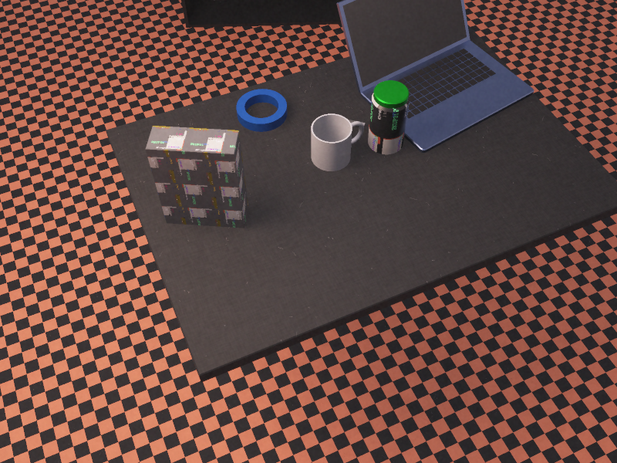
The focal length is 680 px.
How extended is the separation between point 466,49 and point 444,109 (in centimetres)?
22.1

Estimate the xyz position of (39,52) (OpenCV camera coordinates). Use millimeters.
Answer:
(-1049, -697, 2663)

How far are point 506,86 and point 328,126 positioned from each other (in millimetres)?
450

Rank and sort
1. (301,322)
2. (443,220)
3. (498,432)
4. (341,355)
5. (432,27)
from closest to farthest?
(301,322) < (443,220) < (432,27) < (498,432) < (341,355)

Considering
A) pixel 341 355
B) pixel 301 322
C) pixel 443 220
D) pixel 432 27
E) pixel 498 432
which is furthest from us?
pixel 341 355

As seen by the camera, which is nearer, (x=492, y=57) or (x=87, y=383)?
(x=492, y=57)

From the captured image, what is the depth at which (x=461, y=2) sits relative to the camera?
5.351 feet

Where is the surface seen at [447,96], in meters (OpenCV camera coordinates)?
(0.317, -0.307, 1.555)

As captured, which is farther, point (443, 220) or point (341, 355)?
point (341, 355)

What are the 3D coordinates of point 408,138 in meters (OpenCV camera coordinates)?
(0.217, -0.202, 1.484)

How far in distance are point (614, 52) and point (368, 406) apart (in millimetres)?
1761

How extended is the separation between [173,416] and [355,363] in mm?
501

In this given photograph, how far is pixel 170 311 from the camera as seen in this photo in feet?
6.45

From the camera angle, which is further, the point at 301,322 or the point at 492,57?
the point at 492,57

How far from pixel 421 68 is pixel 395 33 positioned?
0.11 metres

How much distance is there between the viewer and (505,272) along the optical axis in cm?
203.8

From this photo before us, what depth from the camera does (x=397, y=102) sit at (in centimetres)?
134.8

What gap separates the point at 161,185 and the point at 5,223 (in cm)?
113.1

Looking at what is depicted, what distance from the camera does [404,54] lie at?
5.231ft

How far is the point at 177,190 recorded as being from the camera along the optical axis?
4.181ft

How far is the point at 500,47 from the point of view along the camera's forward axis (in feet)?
8.73

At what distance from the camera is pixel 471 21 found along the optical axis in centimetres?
275.9

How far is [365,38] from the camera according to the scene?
152.8 cm
